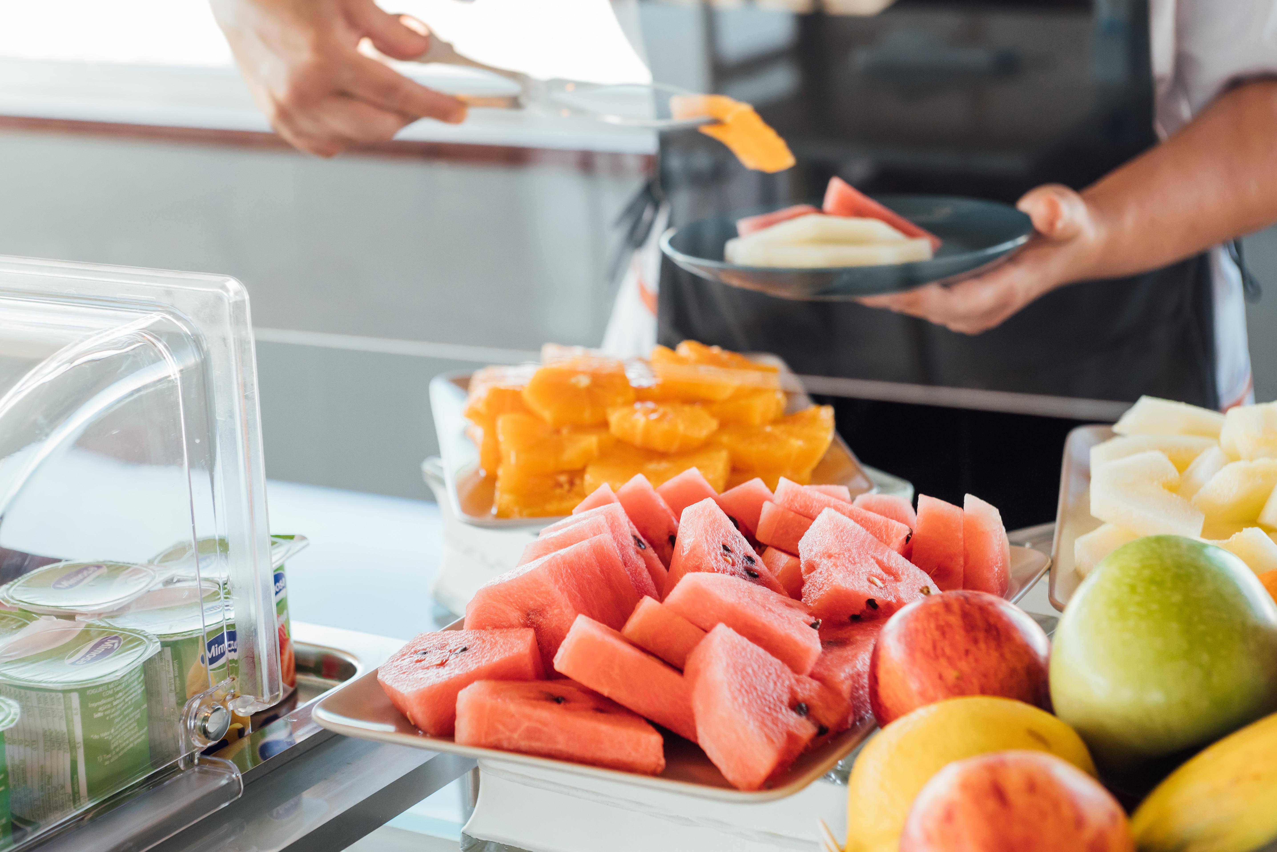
(1) Say whether the red watermelon slice located at <558, 723> is located less than 1000 mm from the camera that shot this. Answer yes or no.
Solution: yes
(2) Relative to the camera, is the pile of watermelon chunk nearer than the white melon slice on plate located at <825, 254>? Answer yes or no.
Solution: yes
(3) Is point <535, 655> further away from the camera than the dark teal plate located at <934, 213>? Answer yes or no.
Solution: no
(4) please estimate depth for point <156, 1>
[mm]
Solution: about 1337 mm
(5) Quick sanity check: point <350, 457> more than 700 mm out from the camera? Answer yes or no.
Solution: yes
(6) Based on this photo, what's the distance between the red watermelon slice located at <558, 723> and the dark teal plate located at <934, 213> (mm)?
Solution: about 542 mm
